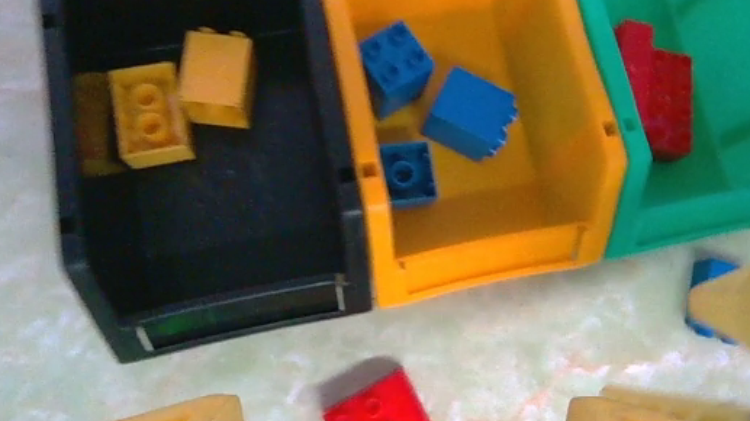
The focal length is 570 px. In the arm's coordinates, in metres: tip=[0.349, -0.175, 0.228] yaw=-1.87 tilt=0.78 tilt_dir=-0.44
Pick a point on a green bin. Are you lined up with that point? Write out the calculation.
Green bin: pixel (702, 211)
Spot straight below the gripper: (351, 368)
Error right in the picture ~ 0.179 m
Error up in the picture ~ 0.081 m
Picture right, in the arm's axes = (cos(yaw), sin(yaw)) = (cos(-1.87), sin(-1.87)) = (-0.295, -0.956)
Picture up, in the arm's axes = (-sin(yaw), cos(yaw)) = (0.956, -0.295)
Move = error right * picture right + error up * picture up = 0.179 * (-0.295, -0.956) + 0.081 * (0.956, -0.295) = (0.025, -0.195) m
Target = tip + move = (0.349, -0.175) + (0.025, -0.195) = (0.374, -0.370) m
Distance to move = sqrt(0.025**2 + (-0.195)**2) = 0.197 m
Lined up (within 0.02 m)? 0.197 >= 0.02, so no
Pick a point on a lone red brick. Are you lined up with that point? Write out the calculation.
Lone red brick: pixel (373, 418)
Spot straight below the gripper: (351, 368)
Error right in the picture ~ 0.011 m
Error up in the picture ~ -0.024 m
Picture right, in the arm's axes = (cos(yaw), sin(yaw)) = (cos(-1.87), sin(-1.87)) = (-0.295, -0.956)
Picture up, in the arm's axes = (-sin(yaw), cos(yaw)) = (0.956, -0.295)
Move = error right * picture right + error up * picture up = 0.011 * (-0.295, -0.956) + (-0.024) * (0.956, -0.295) = (-0.026, -0.003) m
Target = tip + move = (0.349, -0.175) + (-0.026, -0.003) = (0.323, -0.178) m
Distance to move = sqrt((-0.026)**2 + (-0.003)**2) = 0.026 m
Lined up (within 0.02 m)? 0.026 >= 0.02, so no
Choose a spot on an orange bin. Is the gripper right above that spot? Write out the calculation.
Orange bin: pixel (485, 262)
Spot straight below the gripper: (351, 368)
Error right in the picture ~ 0.063 m
Error up in the picture ~ 0.052 m
Picture right, in the arm's axes = (cos(yaw), sin(yaw)) = (cos(-1.87), sin(-1.87)) = (-0.295, -0.956)
Picture up, in the arm's axes = (-sin(yaw), cos(yaw)) = (0.956, -0.295)
Move = error right * picture right + error up * picture up = 0.063 * (-0.295, -0.956) + 0.052 * (0.956, -0.295) = (0.031, -0.076) m
Target = tip + move = (0.349, -0.175) + (0.031, -0.076) = (0.380, -0.251) m
Distance to move = sqrt(0.031**2 + (-0.076)**2) = 0.082 m
Lined up (within 0.02 m)? 0.082 >= 0.02, so no
